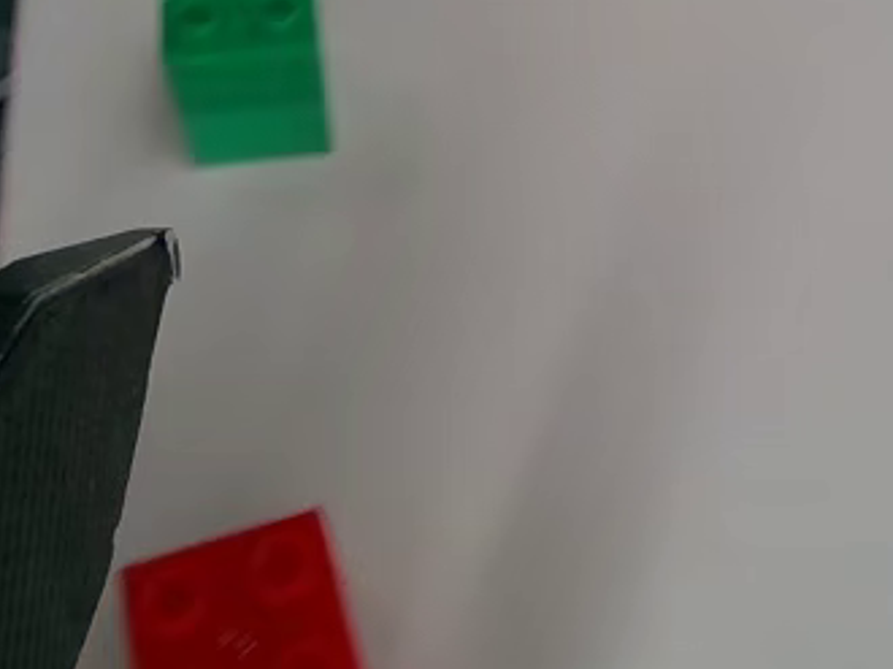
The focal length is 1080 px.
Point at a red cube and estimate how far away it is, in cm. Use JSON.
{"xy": [242, 640], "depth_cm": 14.9}
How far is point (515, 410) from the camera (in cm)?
20.8
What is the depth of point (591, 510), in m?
0.198
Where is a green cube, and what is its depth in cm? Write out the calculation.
Location: (242, 60)
Edge pixels: (162, 57), (318, 39)
Size in pixels = √((318 - 162)² + (57 - 39)²) = 157 px
Physical size ≈ 3.0 cm
Distance = focal length · physical size / size in pixels = 1080 · 3.0 / 157 = 20.6 cm
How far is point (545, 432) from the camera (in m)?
0.206
